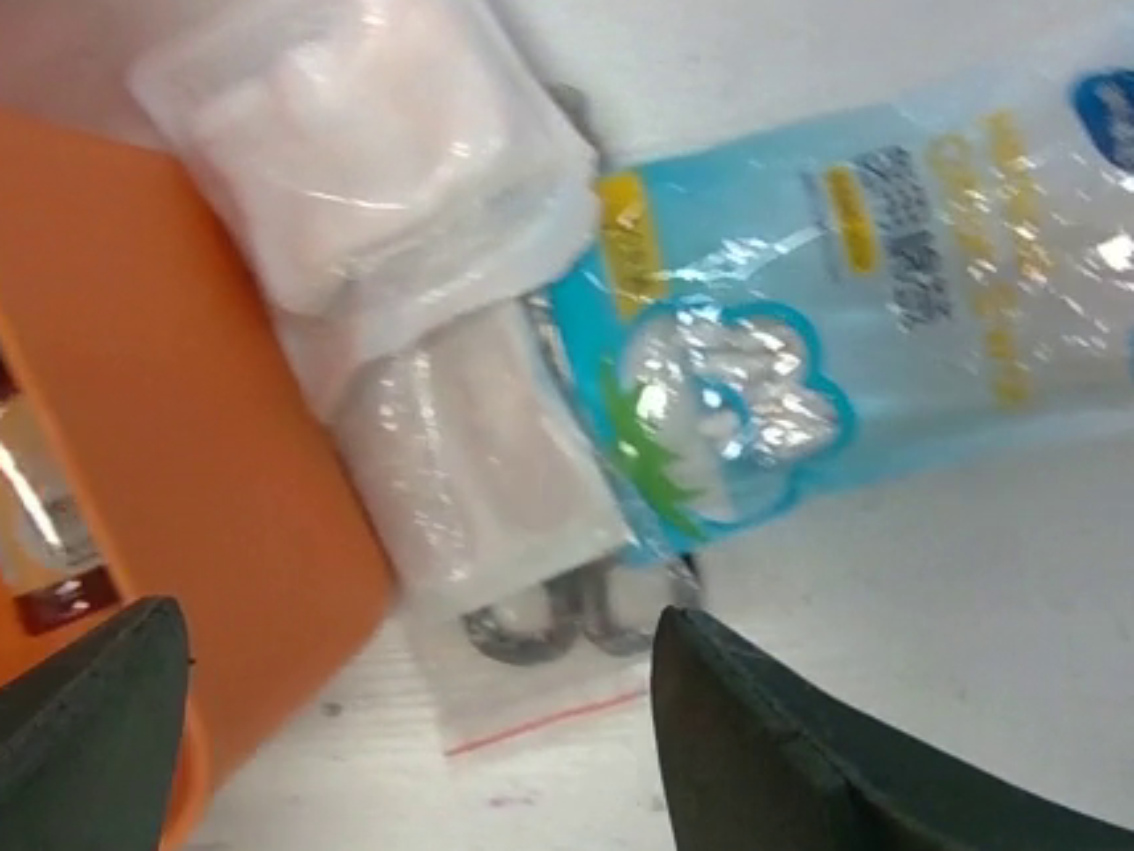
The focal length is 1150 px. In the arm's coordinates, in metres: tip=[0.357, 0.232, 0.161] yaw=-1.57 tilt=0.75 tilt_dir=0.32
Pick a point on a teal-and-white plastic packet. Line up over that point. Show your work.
Teal-and-white plastic packet: pixel (1034, 257)
Spot straight below the gripper: (578, 467)
Offset right in the picture ~ 0.098 m
Offset up in the picture ~ 0.050 m
Picture right, in the arm's axes = (cos(yaw), sin(yaw)) = (cos(-1.57), sin(-1.57)) = (0.001, -1.000)
Picture up, in the arm's axes = (-sin(yaw), cos(yaw)) = (1.000, 0.001)
Move = offset right * picture right + offset up * picture up = 0.098 * (0.001, -1.000) + 0.050 * (1.000, 0.001) = (0.050, -0.098) m
Goal = tip + move = (0.357, 0.232) + (0.050, -0.098) = (0.407, 0.134) m
Distance to move = sqrt(0.050**2 + (-0.098)**2) = 0.110 m
Already lined up (within 0.02 m)? 0.110 >= 0.02, so no
